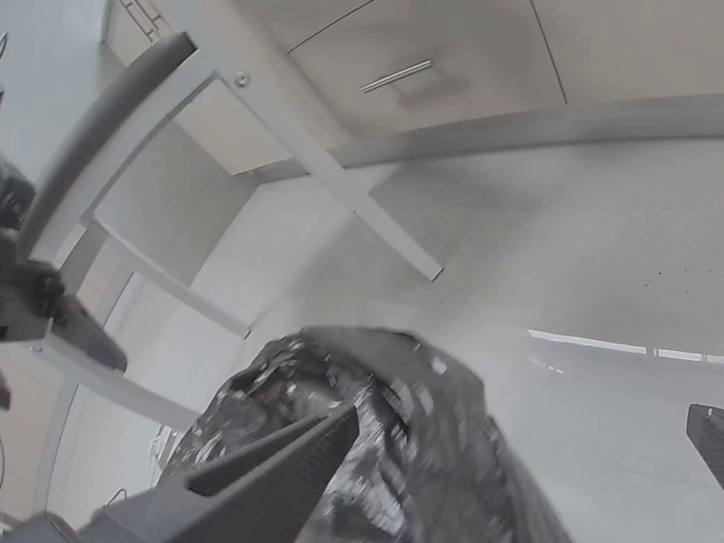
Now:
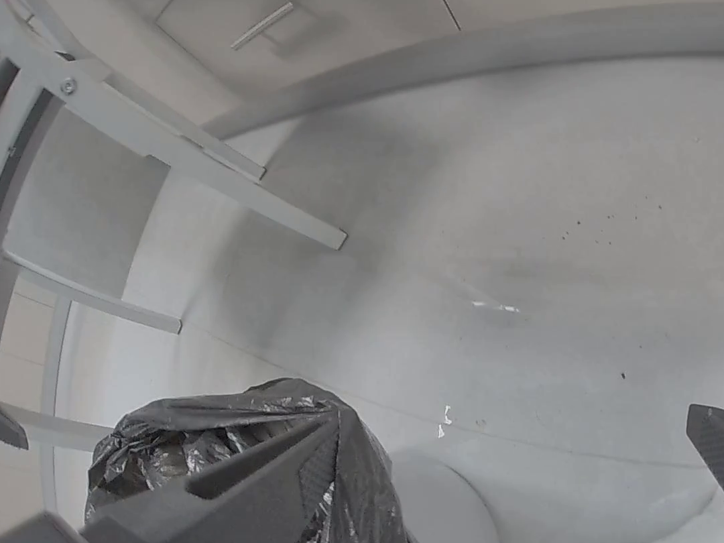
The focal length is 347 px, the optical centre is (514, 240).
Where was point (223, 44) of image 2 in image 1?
[350, 86]
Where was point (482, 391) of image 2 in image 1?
[564, 414]
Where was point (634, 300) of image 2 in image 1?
[708, 340]
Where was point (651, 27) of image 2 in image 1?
[723, 113]
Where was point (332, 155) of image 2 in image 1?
[429, 199]
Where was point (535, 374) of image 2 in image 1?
[617, 401]
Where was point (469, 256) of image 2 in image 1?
[560, 295]
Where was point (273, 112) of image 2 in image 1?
[373, 155]
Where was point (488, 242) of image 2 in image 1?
[578, 285]
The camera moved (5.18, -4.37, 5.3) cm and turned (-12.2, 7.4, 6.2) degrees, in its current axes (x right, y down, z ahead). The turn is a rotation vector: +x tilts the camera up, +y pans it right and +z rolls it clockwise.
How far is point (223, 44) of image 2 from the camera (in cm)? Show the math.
Same point in image 1: (350, 86)
Lens distortion: too large to triangulate
Estimated depth ≈ 37.6 cm
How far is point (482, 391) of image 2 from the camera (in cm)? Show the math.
Same point in image 1: (564, 414)
Lens distortion: too large to triangulate
Estimated depth ≈ 31.2 cm
